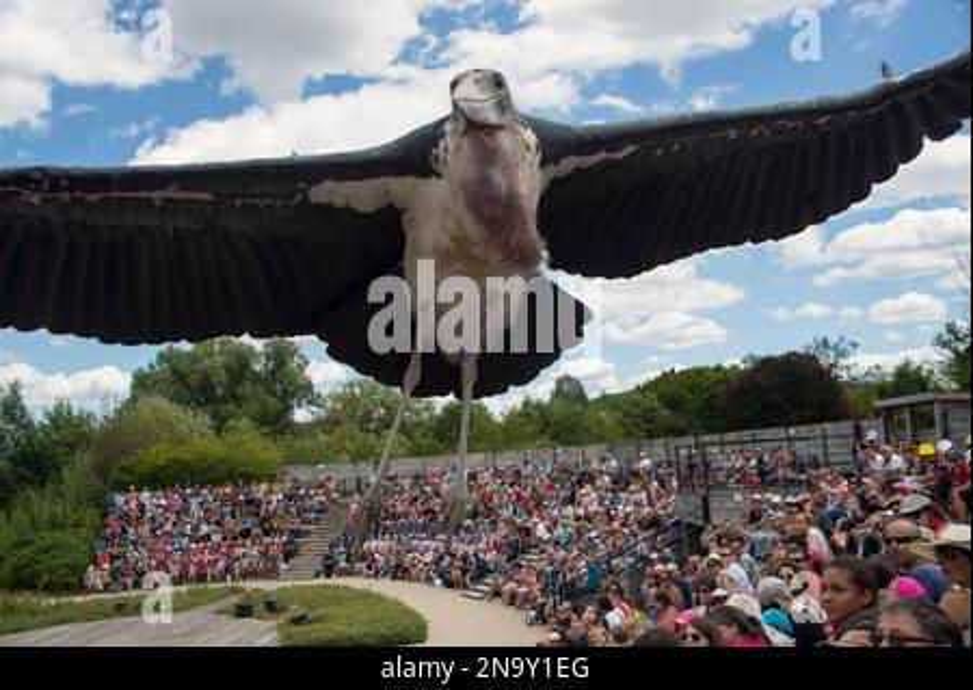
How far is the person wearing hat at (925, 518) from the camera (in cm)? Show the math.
Endpoints: (901, 497), (948, 525)
Physical size ≈ 31.6 cm
Apparent size = √((948 − 901)² + (525 − 497)²) = 55 px
Focal length ≈ 1030 px
Distance from the camera = focal length × physical size / apparent size = 1030 × 31.6 / 55 = 591.8 cm
